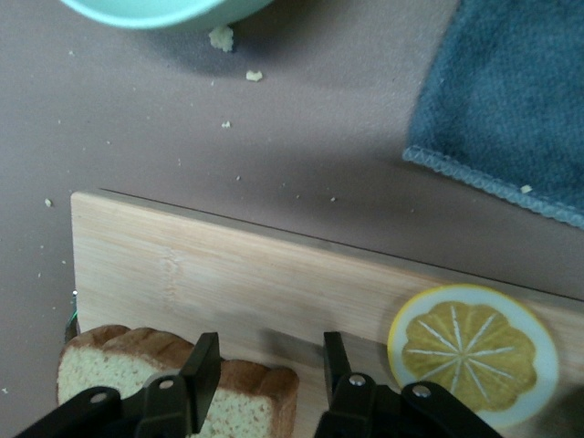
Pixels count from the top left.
### Camera-wise, the point at x=157, y=234 or the point at x=404, y=52, which is closer?
the point at x=404, y=52

### how far the lemon slice at x=472, y=352 from the point at x=241, y=156
A rough figure will do. Write numbers in words.
one hundred twenty-seven millimetres

### Less than 70 millimetres between the lens and the point at x=404, y=227? True or false?
false

### Find the distance between the lemon slice at x=472, y=352 and the camera. A rough figure will do. Write numbers in words.
one hundred thirty-two millimetres

### Say whether the point at x=265, y=166 is located less than 300 millimetres from the camera that shot this. True or false?
true

### quick q: the point at x=550, y=28 under 80 millimetres from the cam? True or false?
false

### The point at x=335, y=411 — depth? A rough figure will do. Write numbers in words.
ninety-three millimetres

### Distance of the point at x=241, y=156 from the lens? A rough figure will do. Write numbers in words.
one hundred sixty-seven millimetres

